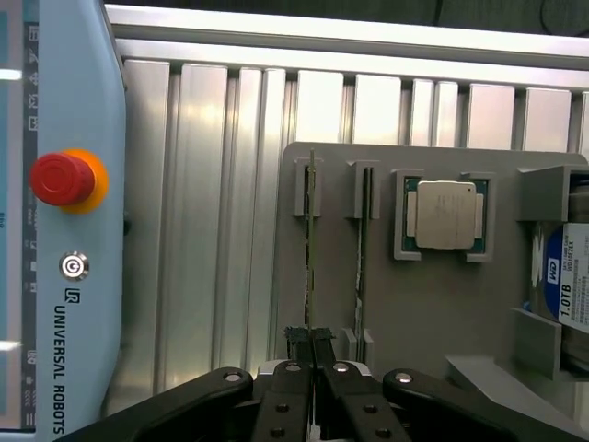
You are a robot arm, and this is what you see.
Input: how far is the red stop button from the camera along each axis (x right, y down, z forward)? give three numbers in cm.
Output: (-12.2, -2.4, 18.9)
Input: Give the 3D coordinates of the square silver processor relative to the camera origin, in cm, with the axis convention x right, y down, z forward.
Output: (9.7, -1.4, 22.9)
